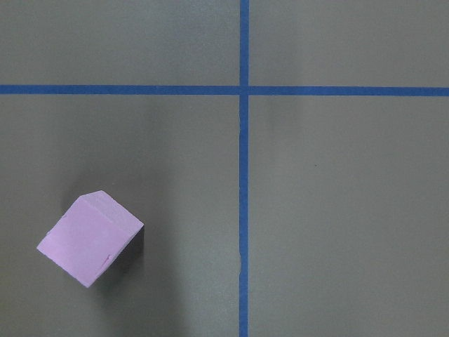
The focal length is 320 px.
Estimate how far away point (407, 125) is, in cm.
36.5
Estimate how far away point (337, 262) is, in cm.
36.6
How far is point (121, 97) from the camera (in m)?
0.353
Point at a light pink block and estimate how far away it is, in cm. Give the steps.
Pixel: (94, 231)
Endpoints: (63, 267), (117, 202)
Span in pixels = sqrt((117 - 63)^2 + (267 - 202)^2) = 85 px
Physical span ≈ 8.1 cm
Distance = focal length * physical span / span in pixels = 320 * 8.1 / 85 = 30.5 cm
